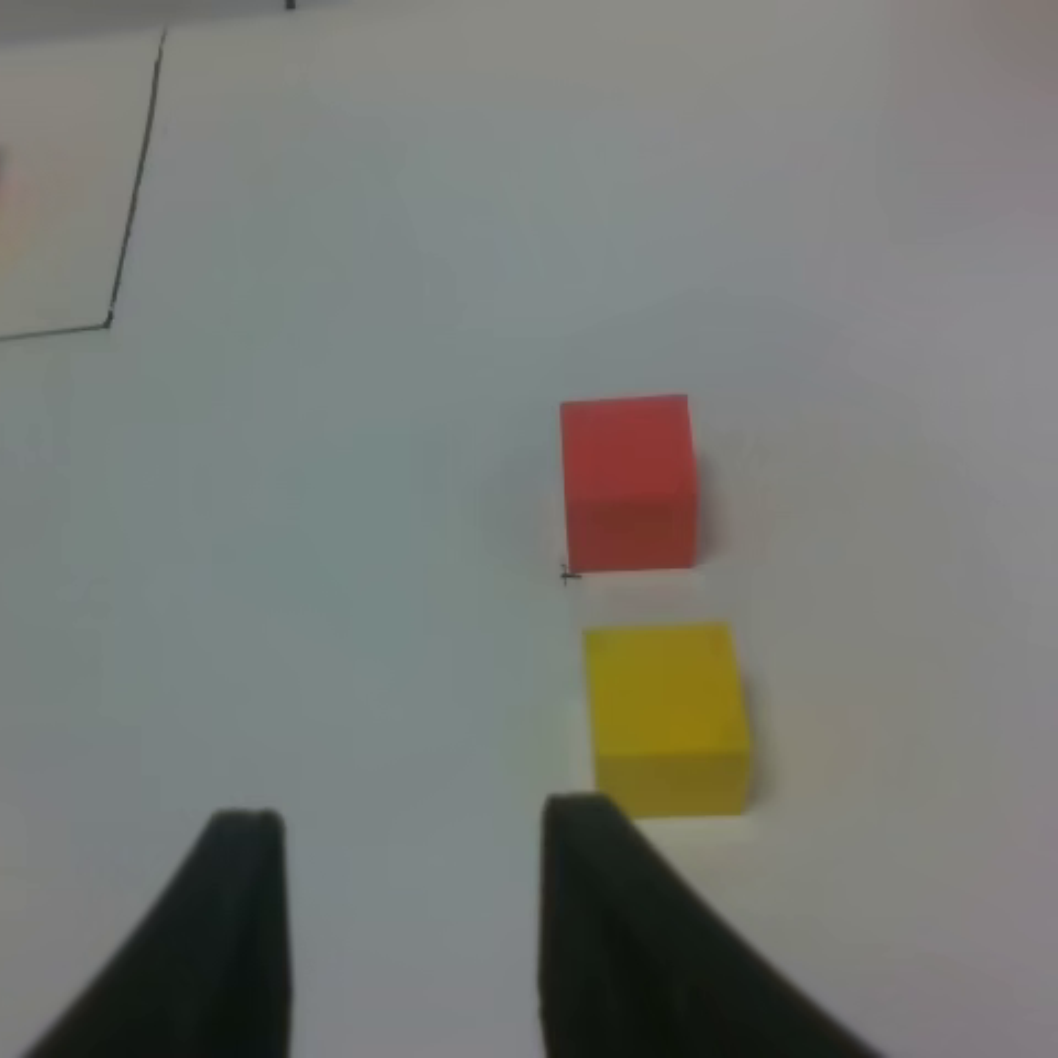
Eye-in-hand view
I need the width of the yellow cube at x=666, y=717. -> 0.041 meters.
Ignore everything else; how wide is the red cube at x=629, y=479? -> 0.039 meters.
How far does the red cube at x=629, y=479 extend at its longest? -> 0.055 meters.
How far off is the yellow cube at x=666, y=717 from the red cube at x=629, y=479? -> 0.082 meters.
